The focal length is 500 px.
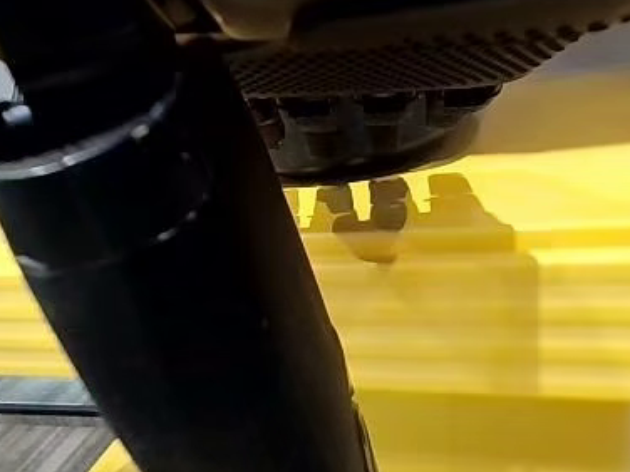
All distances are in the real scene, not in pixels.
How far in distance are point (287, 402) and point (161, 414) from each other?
1.7cm

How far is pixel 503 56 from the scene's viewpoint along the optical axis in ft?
0.23

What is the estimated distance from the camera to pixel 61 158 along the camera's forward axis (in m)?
0.05

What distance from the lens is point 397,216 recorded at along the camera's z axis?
13.9 cm

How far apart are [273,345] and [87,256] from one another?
0.082ft

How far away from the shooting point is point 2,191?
0.05 m

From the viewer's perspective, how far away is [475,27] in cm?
6.1

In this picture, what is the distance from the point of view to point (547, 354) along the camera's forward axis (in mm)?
126

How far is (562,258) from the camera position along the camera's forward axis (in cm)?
12.4

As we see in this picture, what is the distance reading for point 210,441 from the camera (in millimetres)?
67

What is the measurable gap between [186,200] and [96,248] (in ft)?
0.04

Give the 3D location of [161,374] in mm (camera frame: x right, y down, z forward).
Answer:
(-19, 17, 63)

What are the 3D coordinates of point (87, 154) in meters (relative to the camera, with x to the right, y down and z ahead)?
(-0.023, -0.008, 0.053)

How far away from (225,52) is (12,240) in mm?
33

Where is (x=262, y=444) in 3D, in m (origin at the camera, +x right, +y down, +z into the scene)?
(-0.007, 0.029, 0.069)

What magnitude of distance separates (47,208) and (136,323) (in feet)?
0.05

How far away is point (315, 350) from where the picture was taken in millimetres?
72
